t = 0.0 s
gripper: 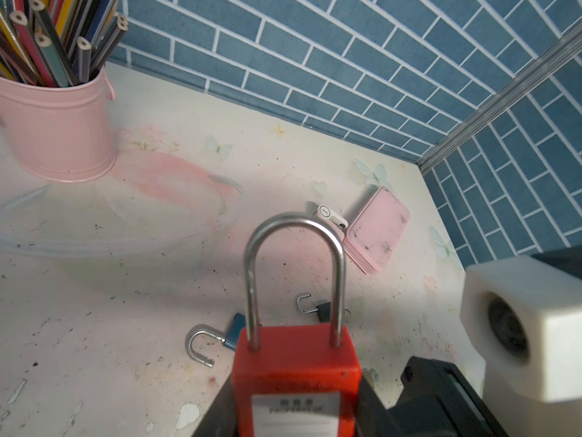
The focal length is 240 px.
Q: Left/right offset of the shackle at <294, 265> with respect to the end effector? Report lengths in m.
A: Right 0.005 m.
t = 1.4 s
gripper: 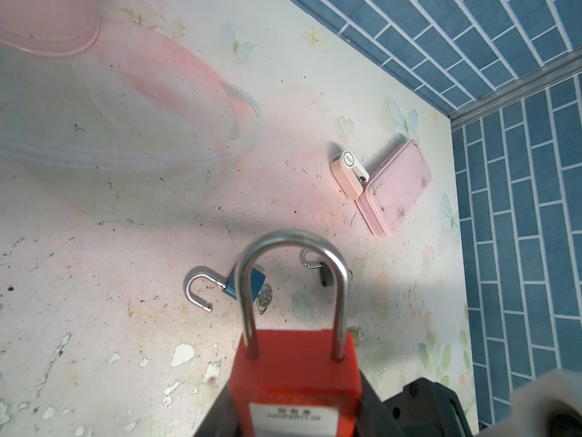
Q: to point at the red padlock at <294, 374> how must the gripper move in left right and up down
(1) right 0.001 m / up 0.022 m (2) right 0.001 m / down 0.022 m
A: 1
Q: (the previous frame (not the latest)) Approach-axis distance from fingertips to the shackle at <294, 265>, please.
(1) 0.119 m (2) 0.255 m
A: 2
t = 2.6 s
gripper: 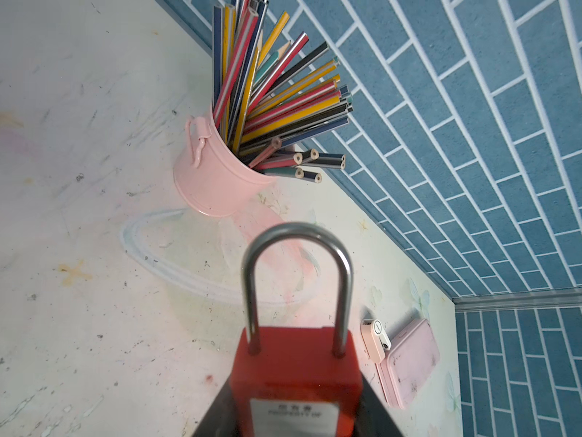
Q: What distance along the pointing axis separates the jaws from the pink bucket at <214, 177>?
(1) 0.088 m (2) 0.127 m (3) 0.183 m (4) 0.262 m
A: 3
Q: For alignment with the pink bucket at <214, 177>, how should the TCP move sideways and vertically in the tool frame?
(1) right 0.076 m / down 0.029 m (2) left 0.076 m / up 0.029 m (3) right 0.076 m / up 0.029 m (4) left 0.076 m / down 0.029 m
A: 2
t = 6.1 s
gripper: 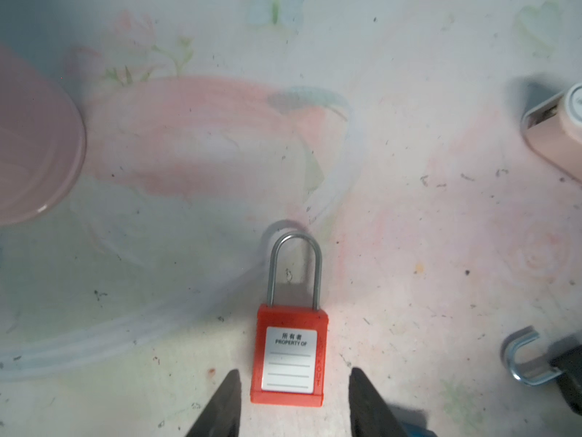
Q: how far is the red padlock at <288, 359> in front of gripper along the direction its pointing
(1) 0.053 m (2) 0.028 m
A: 2
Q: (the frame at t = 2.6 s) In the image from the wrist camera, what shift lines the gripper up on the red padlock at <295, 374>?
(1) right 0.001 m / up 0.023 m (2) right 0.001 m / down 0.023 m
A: 1
